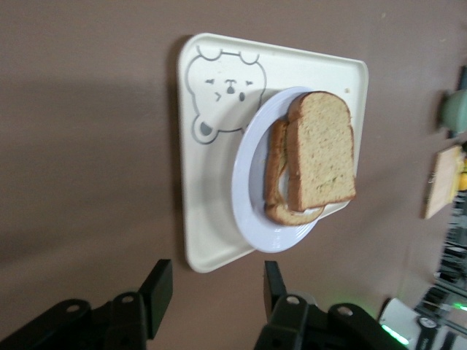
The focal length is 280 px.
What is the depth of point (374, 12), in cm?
48.9
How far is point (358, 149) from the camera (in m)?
0.533
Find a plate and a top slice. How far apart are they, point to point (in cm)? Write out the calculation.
Plate: pixel (271, 237), depth: about 38.4 cm
Top slice: pixel (319, 134), depth: about 34.6 cm
Offset in the image plane: about 14.4 cm
Depth offset = 38.4 - 34.6 = 3.8 cm
Distance = sqrt(offset in the image plane^2 + depth offset^2) = sqrt(14.4^2 + 3.8^2) = 14.9 cm
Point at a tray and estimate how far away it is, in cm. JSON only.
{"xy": [229, 76], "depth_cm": 31.5}
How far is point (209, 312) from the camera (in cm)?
38.0
